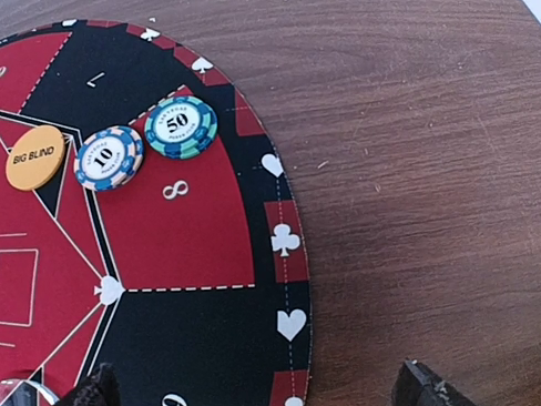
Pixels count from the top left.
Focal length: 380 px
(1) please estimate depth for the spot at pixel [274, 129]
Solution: 21.3 centimeters
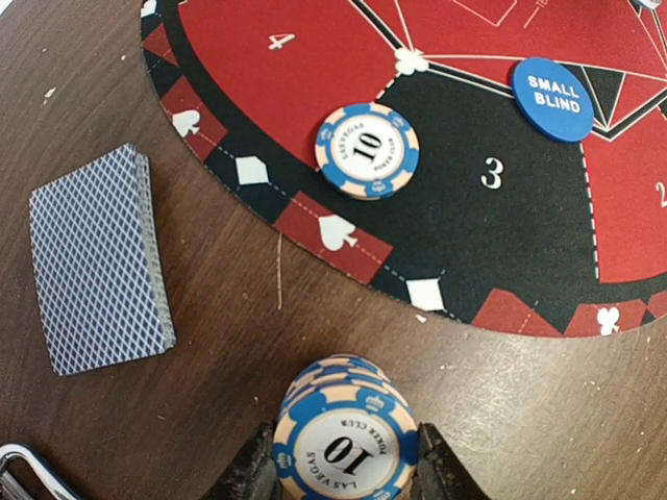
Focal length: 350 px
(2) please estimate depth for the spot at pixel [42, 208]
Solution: 11.6 centimeters
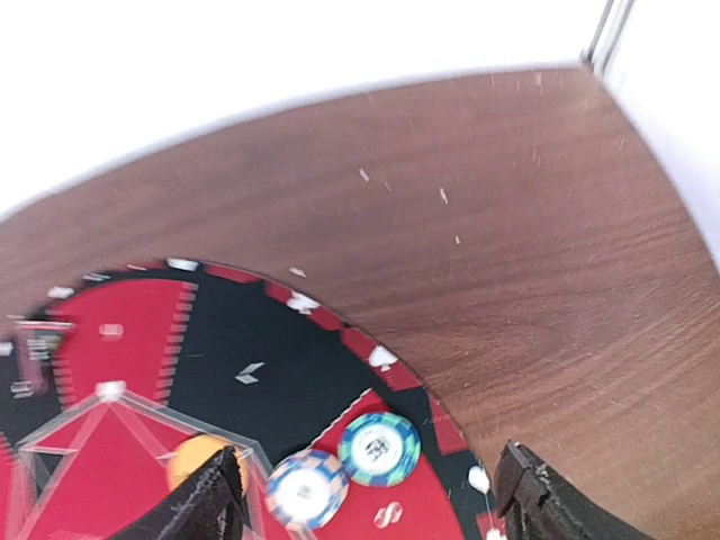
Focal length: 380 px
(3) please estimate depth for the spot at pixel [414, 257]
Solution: 24.8 centimeters
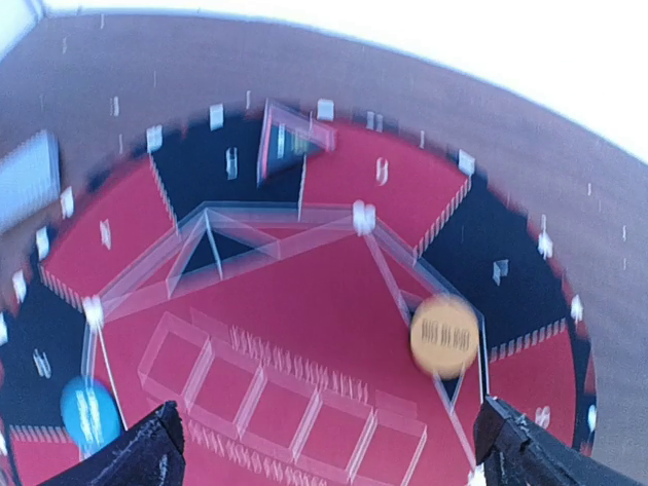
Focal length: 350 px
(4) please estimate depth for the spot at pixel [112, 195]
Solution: 24.3 centimeters
